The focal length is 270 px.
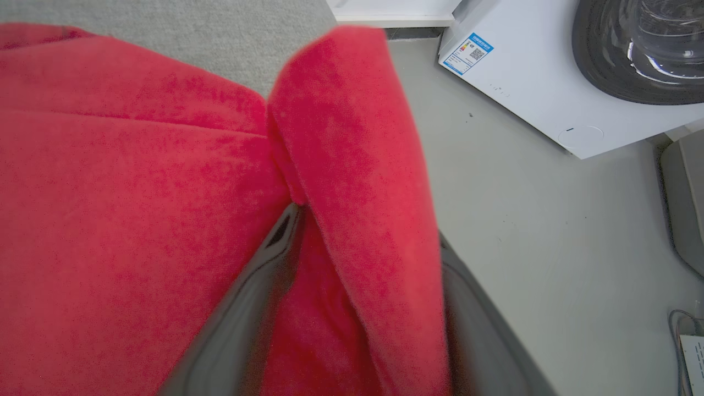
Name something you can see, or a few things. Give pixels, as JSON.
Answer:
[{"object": "white washer", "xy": [550, 99]}, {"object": "red shirt", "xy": [138, 193]}]

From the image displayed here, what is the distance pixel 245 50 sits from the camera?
145 mm

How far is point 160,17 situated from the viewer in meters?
0.13

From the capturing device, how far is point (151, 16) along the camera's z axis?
5.00 inches

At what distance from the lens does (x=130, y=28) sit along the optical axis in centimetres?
12.1

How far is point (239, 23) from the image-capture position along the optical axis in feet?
0.49

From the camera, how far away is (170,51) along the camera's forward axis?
125 mm

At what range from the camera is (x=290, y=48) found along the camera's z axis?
0.16 m

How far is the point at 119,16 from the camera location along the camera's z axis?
4.73 inches
